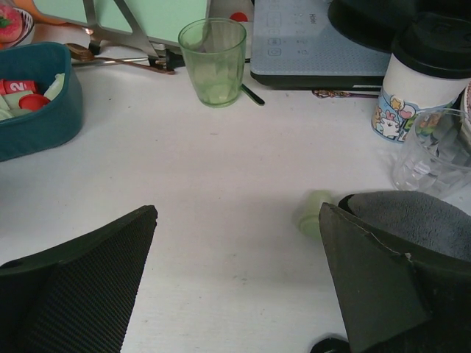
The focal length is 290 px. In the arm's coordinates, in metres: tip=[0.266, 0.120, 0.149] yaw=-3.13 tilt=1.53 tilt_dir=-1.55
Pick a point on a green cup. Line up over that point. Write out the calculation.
Green cup: at (211, 42)
Where the gripper would land: (243, 292)
Error right in the picture ≈ -0.035 m
Error up in the picture ≈ 0.306 m
Picture right, in the arm's axes = (cos(yaw), sin(yaw)) = (cos(-3.13), sin(-3.13)) = (-1.000, -0.012)
Picture up, in the arm's axes = (-sin(yaw), cos(yaw)) = (0.012, -1.000)
Move = error right * picture right + error up * picture up = -0.035 * (-1.000, -0.012) + 0.306 * (0.012, -1.000) = (0.039, -0.306) m
Target = tip + move = (0.266, 0.120) + (0.039, -0.306) = (0.305, -0.186) m
Distance to move = sqrt(0.039^2 + (-0.306)^2) = 0.308 m
Already lined up (within 0.02 m)? 0.308 >= 0.02, so no
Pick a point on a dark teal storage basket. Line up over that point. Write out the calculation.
Dark teal storage basket: at (48, 128)
Where the gripper would land: (243, 292)
Error right in the picture ≈ -0.227 m
Error up in the picture ≈ 0.177 m
Picture right, in the arm's axes = (cos(yaw), sin(yaw)) = (cos(-3.13), sin(-3.13)) = (-1.000, -0.012)
Picture up, in the arm's axes = (-sin(yaw), cos(yaw)) = (0.012, -1.000)
Move = error right * picture right + error up * picture up = -0.227 * (-1.000, -0.012) + 0.177 * (0.012, -1.000) = (0.229, -0.174) m
Target = tip + move = (0.266, 0.120) + (0.229, -0.174) = (0.495, -0.054) m
Distance to move = sqrt(0.229^2 + (-0.174)^2) = 0.288 m
Already lined up (within 0.02 m)? 0.288 >= 0.02, so no
